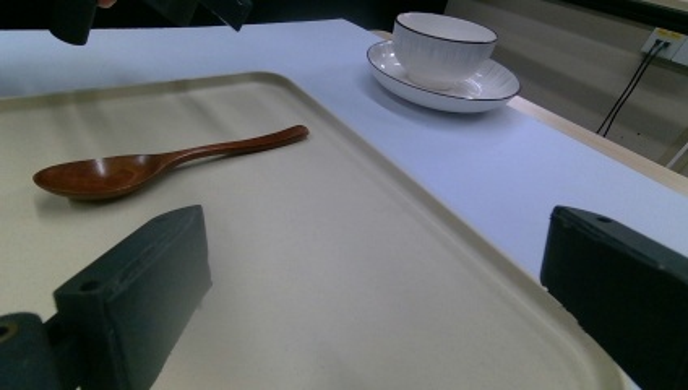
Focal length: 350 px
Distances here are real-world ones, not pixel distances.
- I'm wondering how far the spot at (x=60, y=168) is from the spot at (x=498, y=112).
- Straight line: 408 mm.
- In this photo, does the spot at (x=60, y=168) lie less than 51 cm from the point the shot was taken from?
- yes
